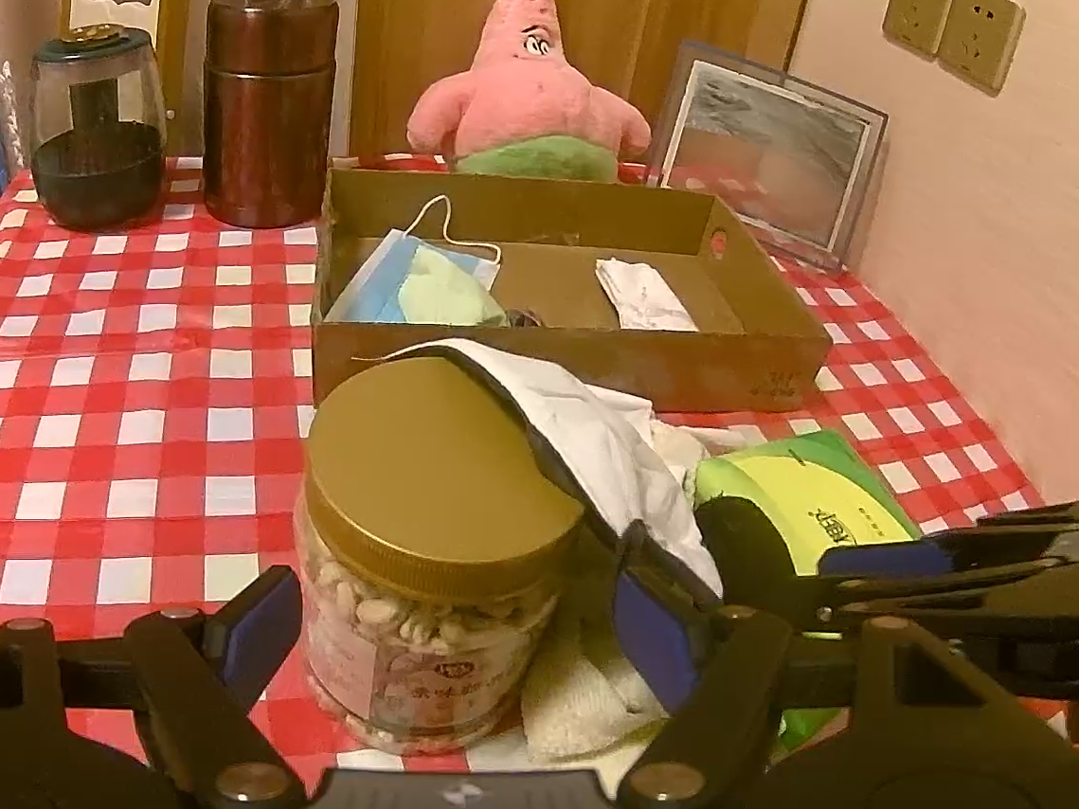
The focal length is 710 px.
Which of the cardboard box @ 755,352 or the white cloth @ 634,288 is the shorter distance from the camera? The cardboard box
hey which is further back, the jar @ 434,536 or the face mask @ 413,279 The face mask
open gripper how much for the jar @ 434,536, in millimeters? 90 mm
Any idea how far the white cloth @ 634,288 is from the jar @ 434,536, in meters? 0.371 m
